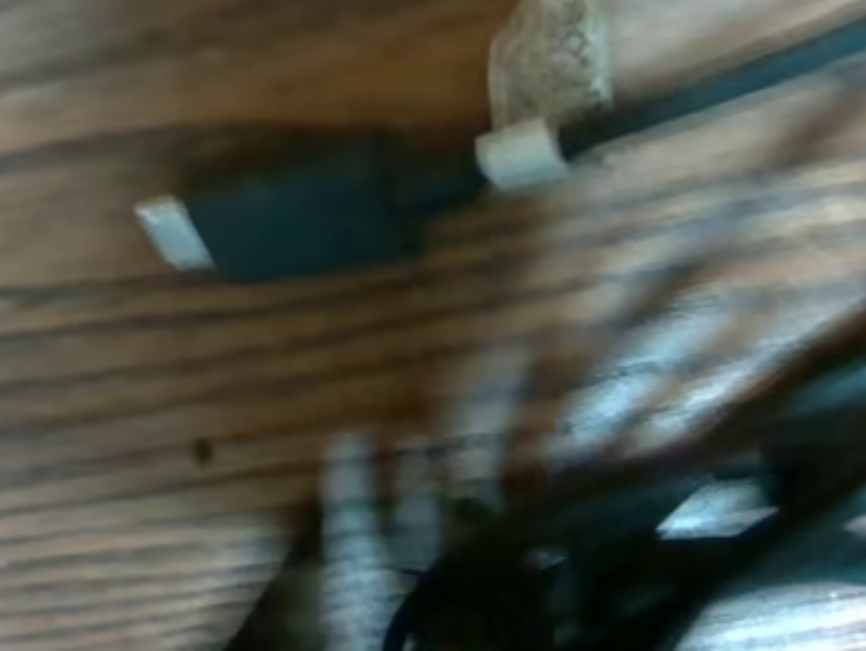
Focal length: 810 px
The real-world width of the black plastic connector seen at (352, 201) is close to twelve millimetres.
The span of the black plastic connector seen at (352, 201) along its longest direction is thirty-four millimetres.
